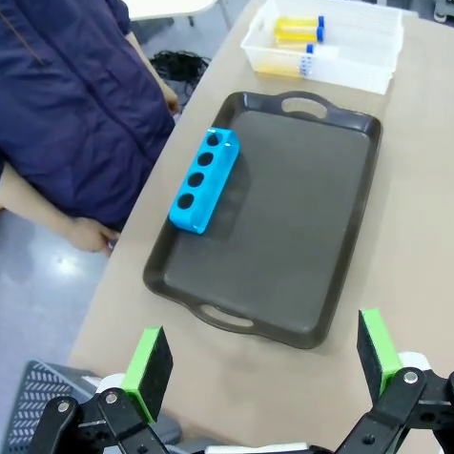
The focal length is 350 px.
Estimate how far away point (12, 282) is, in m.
1.772
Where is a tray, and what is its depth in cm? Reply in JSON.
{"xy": [264, 272], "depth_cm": 50.4}
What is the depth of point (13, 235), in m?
1.910
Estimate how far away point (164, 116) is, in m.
0.724
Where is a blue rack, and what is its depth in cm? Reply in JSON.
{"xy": [196, 198], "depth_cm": 50.7}
